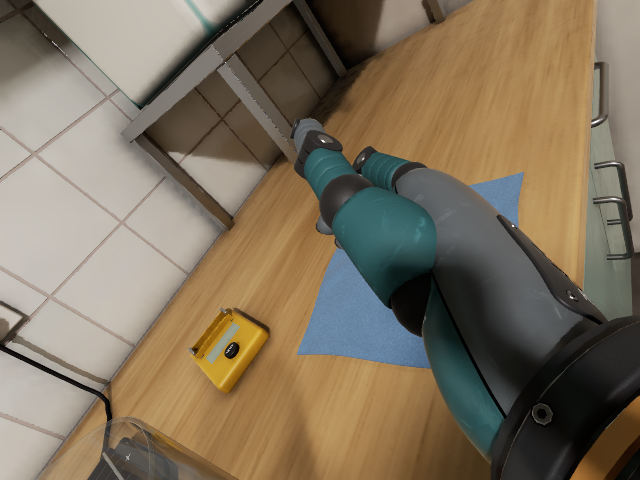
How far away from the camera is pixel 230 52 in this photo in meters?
0.37

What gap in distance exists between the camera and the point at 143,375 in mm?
503

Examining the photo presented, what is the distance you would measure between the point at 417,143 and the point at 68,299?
567mm

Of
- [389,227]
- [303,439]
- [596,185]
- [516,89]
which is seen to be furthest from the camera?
[596,185]

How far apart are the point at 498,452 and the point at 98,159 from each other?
0.66 m

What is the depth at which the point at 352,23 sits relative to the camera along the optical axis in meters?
0.91

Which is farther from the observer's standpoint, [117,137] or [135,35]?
[117,137]

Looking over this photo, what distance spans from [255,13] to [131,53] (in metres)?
0.19

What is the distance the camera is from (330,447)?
257 millimetres

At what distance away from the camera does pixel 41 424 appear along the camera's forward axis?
19.36 inches

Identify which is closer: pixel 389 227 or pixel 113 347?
pixel 389 227

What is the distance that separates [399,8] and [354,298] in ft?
2.64

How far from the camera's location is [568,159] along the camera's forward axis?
306mm

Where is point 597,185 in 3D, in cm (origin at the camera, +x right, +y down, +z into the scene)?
(47.1, -9.3, 58.6)

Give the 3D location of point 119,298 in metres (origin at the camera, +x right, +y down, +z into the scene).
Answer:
(-0.333, 0.097, 0.573)

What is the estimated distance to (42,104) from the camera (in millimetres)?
519

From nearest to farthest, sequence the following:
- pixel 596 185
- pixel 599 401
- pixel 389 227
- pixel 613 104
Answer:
pixel 599 401, pixel 389 227, pixel 596 185, pixel 613 104

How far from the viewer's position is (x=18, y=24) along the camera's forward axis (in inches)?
19.92

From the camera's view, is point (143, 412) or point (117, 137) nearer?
point (143, 412)

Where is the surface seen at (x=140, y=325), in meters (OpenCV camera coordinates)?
(-0.308, 0.147, 0.592)

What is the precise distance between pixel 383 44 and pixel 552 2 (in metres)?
0.46

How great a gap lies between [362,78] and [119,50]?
1.858 ft

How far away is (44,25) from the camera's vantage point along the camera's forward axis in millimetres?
528
